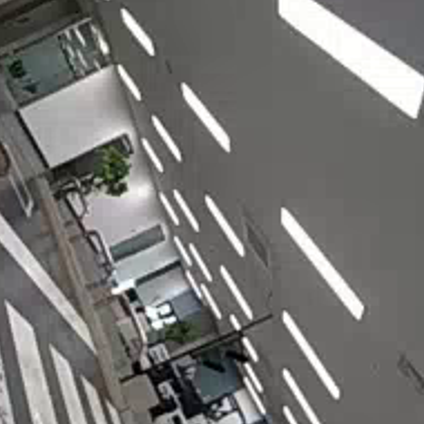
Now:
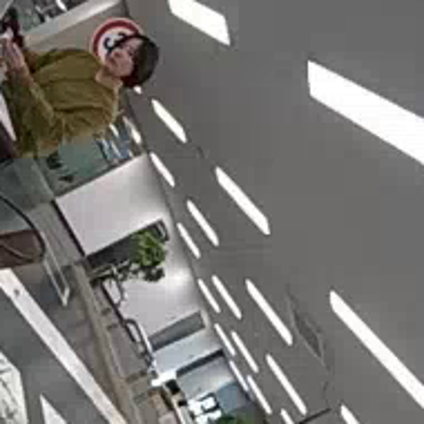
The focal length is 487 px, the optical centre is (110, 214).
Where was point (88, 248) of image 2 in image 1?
[52, 161]
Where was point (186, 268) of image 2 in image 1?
[149, 182]
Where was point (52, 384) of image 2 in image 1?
[16, 291]
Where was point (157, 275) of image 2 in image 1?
[120, 189]
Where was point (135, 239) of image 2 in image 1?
[99, 153]
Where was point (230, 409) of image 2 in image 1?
[184, 315]
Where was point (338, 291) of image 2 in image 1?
[288, 208]
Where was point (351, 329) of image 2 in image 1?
[297, 243]
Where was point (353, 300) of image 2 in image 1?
[301, 217]
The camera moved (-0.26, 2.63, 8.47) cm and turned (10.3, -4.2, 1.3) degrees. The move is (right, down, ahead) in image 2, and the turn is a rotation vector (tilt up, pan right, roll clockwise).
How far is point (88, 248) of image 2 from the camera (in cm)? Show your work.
In image 1: (52, 161)
Lens distortion: small
With the camera's turn undone = (52, 161) rotated by (-10.3, 4.2, -1.3) degrees = (88, 250)
Disparity in y = 250 − 248 = 2 px, too small to triangulate
Depth by eye ≈ 930.5 cm
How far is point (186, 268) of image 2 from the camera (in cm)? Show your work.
In image 1: (149, 182)
Lens distortion: small
With the camera's turn undone = (149, 182) rotated by (-10.3, 4.2, -1.3) degrees = (186, 269)
Disparity in y = 269 − 268 = 1 px, too small to triangulate
Depth by eye ≈ 919.1 cm
